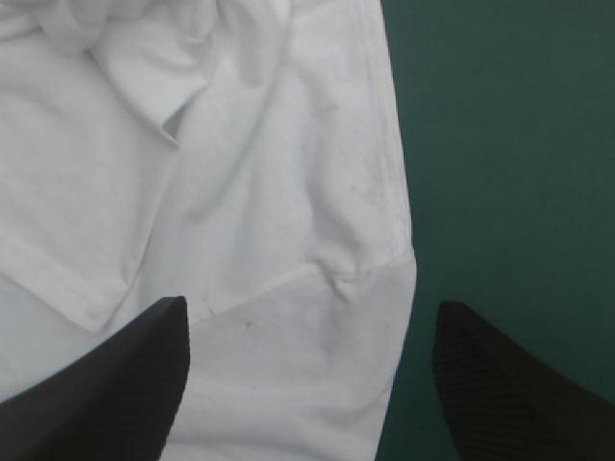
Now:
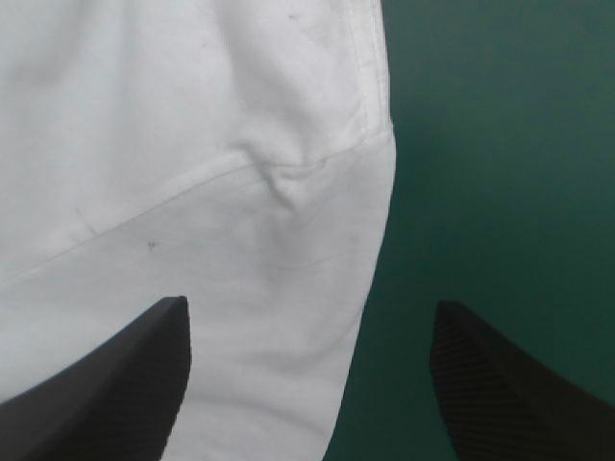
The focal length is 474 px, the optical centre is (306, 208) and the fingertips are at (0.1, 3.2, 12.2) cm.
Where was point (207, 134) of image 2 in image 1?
[293, 253]
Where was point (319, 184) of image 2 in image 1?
[365, 286]
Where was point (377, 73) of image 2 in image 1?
[403, 221]
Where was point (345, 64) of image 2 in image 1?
[383, 215]
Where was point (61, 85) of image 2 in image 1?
[209, 222]
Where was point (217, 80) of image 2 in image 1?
[303, 221]
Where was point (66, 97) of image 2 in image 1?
[211, 229]
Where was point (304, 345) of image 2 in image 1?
[350, 403]
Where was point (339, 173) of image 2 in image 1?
[379, 280]
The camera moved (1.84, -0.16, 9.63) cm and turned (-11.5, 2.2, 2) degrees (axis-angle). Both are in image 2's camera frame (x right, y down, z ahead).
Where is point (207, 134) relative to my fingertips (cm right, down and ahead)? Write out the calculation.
Same point in image 1: (293, 253)
Lens distortion: small
Without the rotation = (293, 253) rotated by (11.5, -2.2, -2) degrees = (275, 158)
Parallax in x = 275 - 207 = 68 px
Pixels from centre = 275 - 306 = -31 px
Depth = (focal length × move right - pixels from centre × move ahead) / parallax = (474 × 1.84 - (-31) × 9.63) / 68 = (872.16 - (-298.53)) / 68 = 1170.69 / 68 = 17.2 cm
Right of the camera = (x - centre x) × depth / focal length = (207 - 306) × 17.2 / 474 = -3.6 cm
Down from the camera = (y - centre y) × depth / focal length = (134 - 208) × 17.2 / 474 = -2.7 cm
From the fingertips = (right, down, depth) - fingertips = (-3.6, -2.7, 17.2) - (0.1, 3.2, 12.2) = (-3.7, -5.9, 5.0) cm
Would closing now pinch that exact spot? no
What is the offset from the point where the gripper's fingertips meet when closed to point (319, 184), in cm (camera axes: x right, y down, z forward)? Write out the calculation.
Same point in image 1: (365, 286)
Lens distortion: small
Without the rotation = (365, 286) rotated by (11.5, -2.2, -2) degrees = (347, 188)
Parallax in x = 347 - 319 = 28 px
Pixels from centre = 347 - 306 = 41 px
Depth = (focal length × move right - pixels from centre × move ahead) / parallax = (474 × 1.84 - 41 × 9.63) / 28 = (872.16 - 394.83) / 28 = 477.33 / 28 = 17.0 cm
Right of the camera = (x - centre x) × depth / focal length = (319 - 306) × 17.0 / 474 = 0.5 cm
Down from the camera = (y - centre y) × depth / focal length = (184 - 208) × 17.0 / 474 = -0.9 cm
From the fingertips = (right, down, depth) - fingertips = (0.5, -0.9, 17.0) - (0.1, 3.2, 12.2) = (0.4, -4.1, 4.8) cm
Would closing now pinch that exact spot? no
